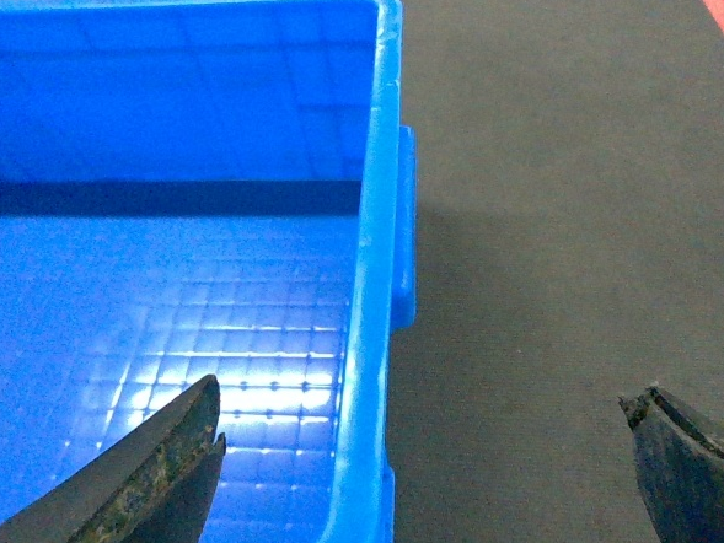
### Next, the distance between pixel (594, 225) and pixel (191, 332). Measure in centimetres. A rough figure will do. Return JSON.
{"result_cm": 33}

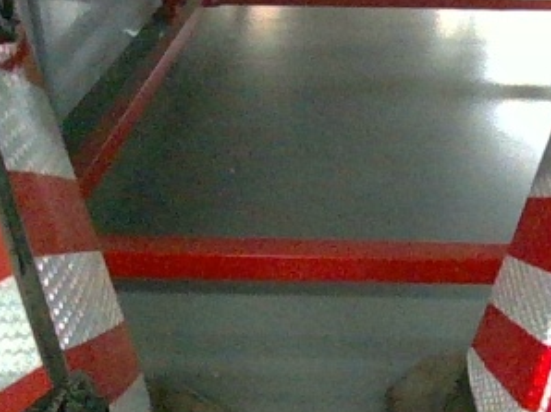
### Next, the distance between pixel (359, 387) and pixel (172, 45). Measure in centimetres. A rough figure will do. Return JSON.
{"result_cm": 104}

